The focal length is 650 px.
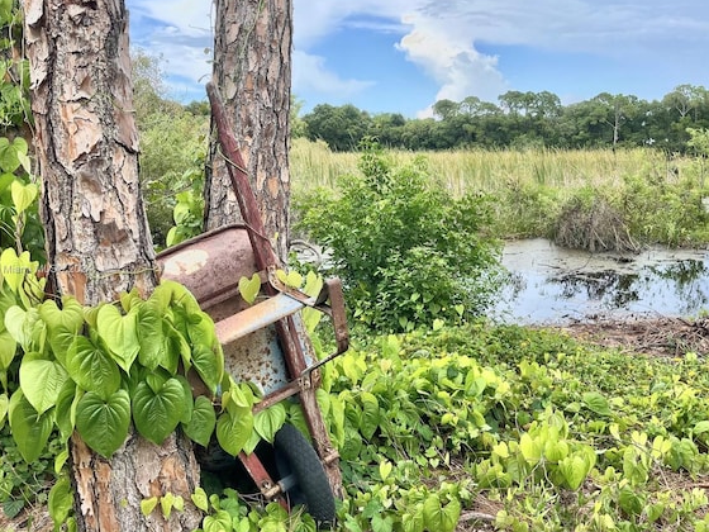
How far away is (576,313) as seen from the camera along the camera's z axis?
628 cm

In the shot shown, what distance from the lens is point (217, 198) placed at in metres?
2.84

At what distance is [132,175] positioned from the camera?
176 cm

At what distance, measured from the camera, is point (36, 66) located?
1.69 meters

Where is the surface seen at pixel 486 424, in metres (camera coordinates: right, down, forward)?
(0.55, 0.66, 2.75)

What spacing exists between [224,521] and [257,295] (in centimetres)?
66

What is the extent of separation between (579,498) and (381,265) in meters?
3.07

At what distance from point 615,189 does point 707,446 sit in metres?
7.70

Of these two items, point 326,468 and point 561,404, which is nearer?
point 326,468

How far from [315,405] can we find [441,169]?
11.0m

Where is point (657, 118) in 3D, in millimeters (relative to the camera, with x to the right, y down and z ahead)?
(9814, -4776, 21481)

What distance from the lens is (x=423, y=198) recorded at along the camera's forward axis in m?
5.11

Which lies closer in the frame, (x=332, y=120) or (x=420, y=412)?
(x=420, y=412)

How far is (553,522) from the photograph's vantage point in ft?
7.34

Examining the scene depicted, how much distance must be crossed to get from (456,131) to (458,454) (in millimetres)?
18763

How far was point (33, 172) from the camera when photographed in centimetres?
209

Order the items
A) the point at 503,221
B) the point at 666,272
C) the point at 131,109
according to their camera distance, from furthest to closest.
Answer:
the point at 503,221 > the point at 666,272 > the point at 131,109

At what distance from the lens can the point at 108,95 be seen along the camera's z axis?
1700mm

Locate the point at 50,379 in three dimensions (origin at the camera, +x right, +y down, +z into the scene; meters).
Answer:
(-0.76, 0.28, 1.61)

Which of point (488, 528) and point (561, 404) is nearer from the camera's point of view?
point (488, 528)

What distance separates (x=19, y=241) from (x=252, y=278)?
667 millimetres

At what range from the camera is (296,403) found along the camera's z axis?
2091mm

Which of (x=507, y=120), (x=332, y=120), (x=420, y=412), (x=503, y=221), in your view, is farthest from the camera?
(x=507, y=120)
